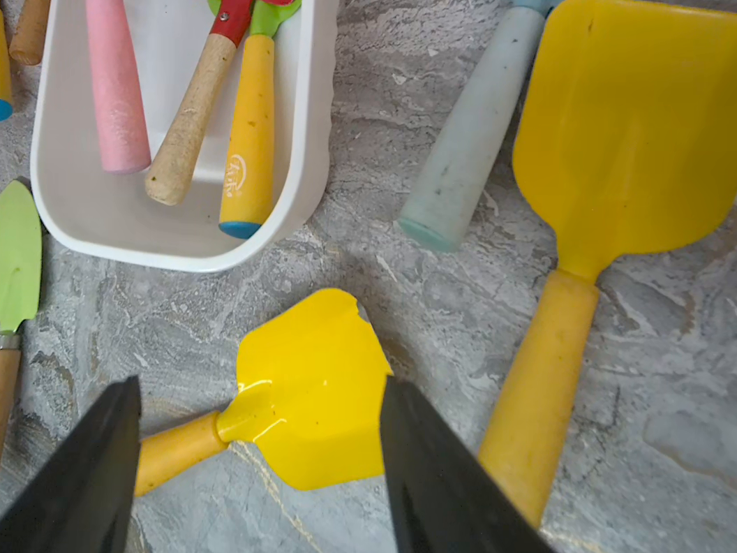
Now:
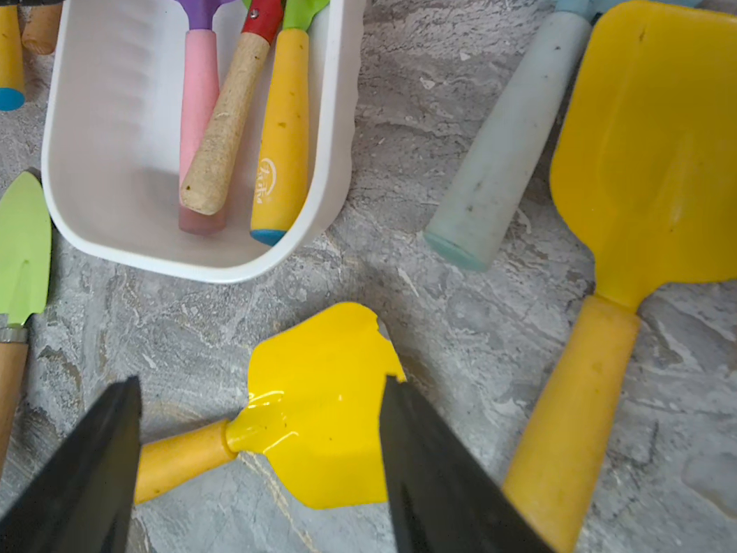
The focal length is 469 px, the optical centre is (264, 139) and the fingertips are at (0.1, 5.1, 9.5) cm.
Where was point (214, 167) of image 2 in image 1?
[179, 161]
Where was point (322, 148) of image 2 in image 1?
[296, 143]
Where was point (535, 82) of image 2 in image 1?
[496, 72]
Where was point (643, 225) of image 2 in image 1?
[599, 203]
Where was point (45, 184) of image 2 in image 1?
[34, 188]
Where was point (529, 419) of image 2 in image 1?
[501, 390]
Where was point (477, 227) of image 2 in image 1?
[445, 208]
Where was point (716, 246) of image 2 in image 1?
[664, 218]
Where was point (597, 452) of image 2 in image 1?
[563, 416]
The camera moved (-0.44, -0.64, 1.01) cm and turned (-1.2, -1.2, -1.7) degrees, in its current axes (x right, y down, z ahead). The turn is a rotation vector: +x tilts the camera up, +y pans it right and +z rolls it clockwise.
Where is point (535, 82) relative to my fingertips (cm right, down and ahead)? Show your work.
Match in image 1: (496, 72)
Lens distortion: small
With the camera's turn undone = (496, 72) rotated by (1.2, 1.2, 1.7) degrees = (511, 68)
Parallax in x = 511 - 535 = -24 px
Pixels from centre = 511 - 264 = 247 px
Depth = (focal length · move right - pixels from centre · move ahead) / parallax = (469 · (-0.44) - 247 · 1.01) / (-24) = (-206.36 - 249.47) / (-24) = -455.83 / (-24) = 19.0 cm
Right of the camera ≈ 11.1 cm
Down from the camera ≈ -2.2 cm
Offset = (right, down, depth) - fingertips = (11.1, -2.2, 19.0) - (0.1, 5.1, 9.5) = (11.0, -7.3, 9.5) cm
Between the fingers? no
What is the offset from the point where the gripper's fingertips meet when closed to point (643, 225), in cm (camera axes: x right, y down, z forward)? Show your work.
Match in image 1: (599, 203)
Lens distortion: small
With the camera's turn undone = (599, 203) rotated by (1.2, 1.2, 1.7) degrees = (611, 204)
Parallax in x = 611 - 643 = -32 px
Pixels from centre = 611 - 264 = 347 px
Depth = (focal length · move right - pixels from centre · move ahead) / parallax = (469 · (-0.44) - 347 · 1.01) / (-32) = (-206.36 - 350.47) / (-32) = -556.83 / (-32) = 17.4 cm
Right of the camera ≈ 14.2 cm
Down from the camera ≈ 3.0 cm
Offset = (right, down, depth) - fingertips = (14.2, 3.0, 17.4) - (0.1, 5.1, 9.5) = (14.1, -2.1, 7.9) cm
Between the fingers? no
